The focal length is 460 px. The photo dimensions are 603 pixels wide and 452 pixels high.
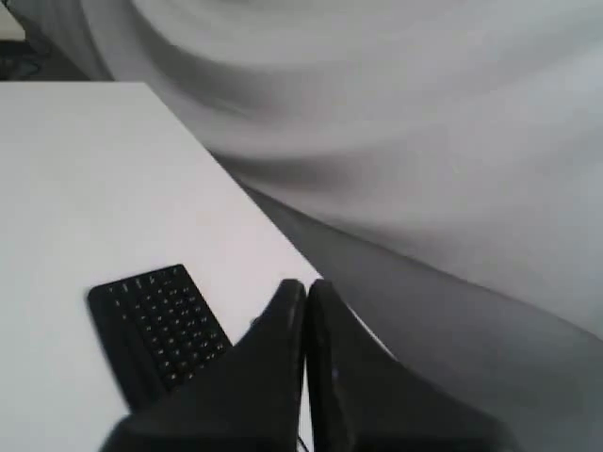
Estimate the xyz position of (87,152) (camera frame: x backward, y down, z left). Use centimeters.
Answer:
(-87.3, -10.4, 39.9)

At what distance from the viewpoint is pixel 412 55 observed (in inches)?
30.97

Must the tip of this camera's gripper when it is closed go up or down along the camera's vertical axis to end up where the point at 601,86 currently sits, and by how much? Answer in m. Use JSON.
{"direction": "up", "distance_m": 0.194}

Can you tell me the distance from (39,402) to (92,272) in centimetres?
19.9

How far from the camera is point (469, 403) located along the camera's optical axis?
819mm

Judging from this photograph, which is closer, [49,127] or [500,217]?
[500,217]

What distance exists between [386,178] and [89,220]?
0.515 meters

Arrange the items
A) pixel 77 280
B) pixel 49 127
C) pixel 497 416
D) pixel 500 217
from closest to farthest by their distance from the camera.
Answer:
pixel 77 280, pixel 500 217, pixel 497 416, pixel 49 127

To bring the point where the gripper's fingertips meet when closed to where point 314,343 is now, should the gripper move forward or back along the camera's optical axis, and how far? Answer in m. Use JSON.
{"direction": "back", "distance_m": 0.028}

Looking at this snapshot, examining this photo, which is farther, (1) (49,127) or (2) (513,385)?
(1) (49,127)

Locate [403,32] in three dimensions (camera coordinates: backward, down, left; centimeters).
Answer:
(-78.7, -29.6, -17.4)

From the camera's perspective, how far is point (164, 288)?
68.2 centimetres

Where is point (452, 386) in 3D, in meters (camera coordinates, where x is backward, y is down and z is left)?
(-0.836, 0.319, -0.272)

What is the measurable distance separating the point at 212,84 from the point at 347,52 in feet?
1.223

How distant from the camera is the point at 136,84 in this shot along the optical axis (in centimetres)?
113.9

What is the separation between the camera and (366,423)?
0.055 m

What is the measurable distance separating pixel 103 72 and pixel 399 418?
60.59 inches

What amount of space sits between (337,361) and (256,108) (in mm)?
995

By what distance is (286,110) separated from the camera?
0.982 m

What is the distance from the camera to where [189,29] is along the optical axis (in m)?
1.105

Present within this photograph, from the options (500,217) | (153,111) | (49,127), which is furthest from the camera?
(153,111)

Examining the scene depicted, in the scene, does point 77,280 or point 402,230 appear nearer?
point 77,280

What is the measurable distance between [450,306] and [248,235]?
381 millimetres

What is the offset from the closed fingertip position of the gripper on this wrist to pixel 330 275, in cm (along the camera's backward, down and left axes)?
(-87.8, 11.2, -6.2)

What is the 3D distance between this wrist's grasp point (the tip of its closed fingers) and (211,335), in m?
0.564

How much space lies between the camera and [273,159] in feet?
3.423

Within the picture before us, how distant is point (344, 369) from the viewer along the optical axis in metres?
0.073
